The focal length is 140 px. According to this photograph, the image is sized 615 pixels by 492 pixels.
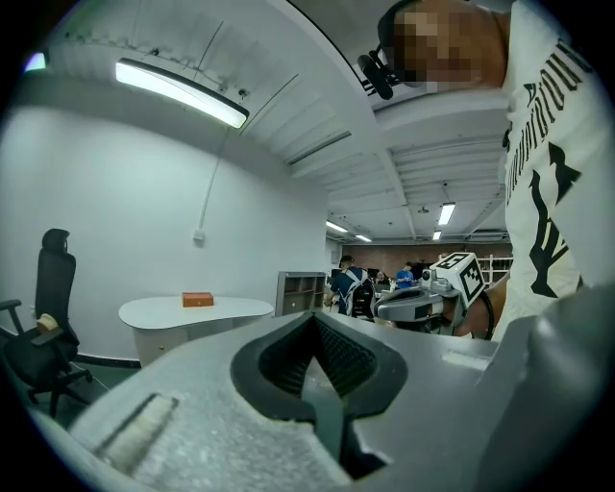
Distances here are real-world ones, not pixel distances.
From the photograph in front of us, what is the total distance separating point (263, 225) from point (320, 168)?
1.24 m

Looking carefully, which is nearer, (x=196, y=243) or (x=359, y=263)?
(x=196, y=243)

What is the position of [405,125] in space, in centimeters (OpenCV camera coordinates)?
(79.6, -98.0, 87.1)

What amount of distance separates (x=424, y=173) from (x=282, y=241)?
2291 mm

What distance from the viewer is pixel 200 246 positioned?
119.5 centimetres

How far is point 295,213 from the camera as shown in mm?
2114

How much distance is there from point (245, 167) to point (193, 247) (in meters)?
1.05

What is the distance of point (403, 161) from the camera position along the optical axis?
159.2 centimetres

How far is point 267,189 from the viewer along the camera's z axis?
1750 millimetres

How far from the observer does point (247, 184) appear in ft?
5.07

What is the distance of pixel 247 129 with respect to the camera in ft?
4.38

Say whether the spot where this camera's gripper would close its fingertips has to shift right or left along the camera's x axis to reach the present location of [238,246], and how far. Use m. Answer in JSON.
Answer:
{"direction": "left", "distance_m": 0.768}

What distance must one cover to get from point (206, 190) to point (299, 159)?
4.311 feet

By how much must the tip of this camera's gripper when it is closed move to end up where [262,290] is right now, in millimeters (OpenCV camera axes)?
(-576, 530, 1592)

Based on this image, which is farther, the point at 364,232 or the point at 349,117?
the point at 364,232

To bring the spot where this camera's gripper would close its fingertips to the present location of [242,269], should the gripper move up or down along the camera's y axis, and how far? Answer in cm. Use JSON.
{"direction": "down", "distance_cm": 23.6}

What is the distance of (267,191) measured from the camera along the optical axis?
1750 millimetres

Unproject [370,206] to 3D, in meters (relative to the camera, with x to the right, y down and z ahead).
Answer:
(1.431, -0.872, 3.177)

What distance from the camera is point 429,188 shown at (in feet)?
6.57

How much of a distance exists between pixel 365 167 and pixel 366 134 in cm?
87.9

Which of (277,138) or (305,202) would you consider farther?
(305,202)

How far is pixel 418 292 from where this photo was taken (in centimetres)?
22.8

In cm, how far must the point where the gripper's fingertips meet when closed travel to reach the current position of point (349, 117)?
141.7

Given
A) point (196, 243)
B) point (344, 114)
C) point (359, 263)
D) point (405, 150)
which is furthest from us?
point (359, 263)

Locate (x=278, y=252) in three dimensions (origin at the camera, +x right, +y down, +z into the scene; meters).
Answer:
(-0.403, 0.115, 1.882)

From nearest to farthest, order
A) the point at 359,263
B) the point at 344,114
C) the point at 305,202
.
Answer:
the point at 344,114 < the point at 305,202 < the point at 359,263

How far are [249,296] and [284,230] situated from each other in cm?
96.5
